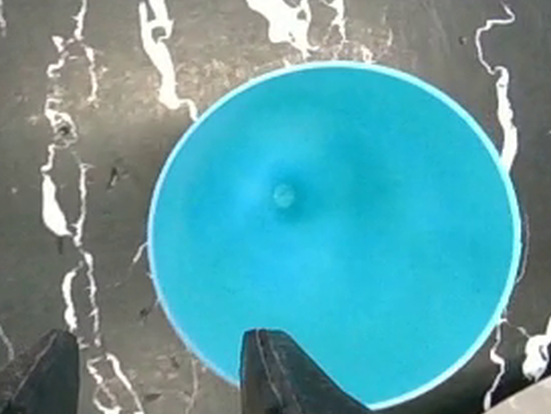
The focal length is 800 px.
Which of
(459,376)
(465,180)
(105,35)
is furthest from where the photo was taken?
(459,376)

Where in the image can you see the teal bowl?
(332,231)

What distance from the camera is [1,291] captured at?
1.112 ft

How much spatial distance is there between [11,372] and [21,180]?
23.9 cm

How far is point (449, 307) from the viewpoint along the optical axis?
0.674ft

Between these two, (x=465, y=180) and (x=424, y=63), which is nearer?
(x=465, y=180)

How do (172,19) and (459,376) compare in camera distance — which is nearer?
(172,19)

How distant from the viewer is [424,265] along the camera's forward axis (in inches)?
8.87

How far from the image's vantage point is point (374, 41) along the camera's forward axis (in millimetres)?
344

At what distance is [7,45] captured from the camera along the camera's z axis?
32.9 centimetres

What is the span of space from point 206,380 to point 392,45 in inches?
6.55

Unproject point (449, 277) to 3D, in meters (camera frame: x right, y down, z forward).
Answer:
(0.045, 0.019, 0.212)

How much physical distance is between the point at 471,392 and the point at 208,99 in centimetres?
17.7

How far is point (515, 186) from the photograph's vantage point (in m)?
0.358

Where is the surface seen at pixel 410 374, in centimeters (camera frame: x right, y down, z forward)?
(3.3, 4.1, 19.6)

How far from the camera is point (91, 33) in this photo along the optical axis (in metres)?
0.332

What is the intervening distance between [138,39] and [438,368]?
204mm

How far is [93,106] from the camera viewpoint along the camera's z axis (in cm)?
33.5
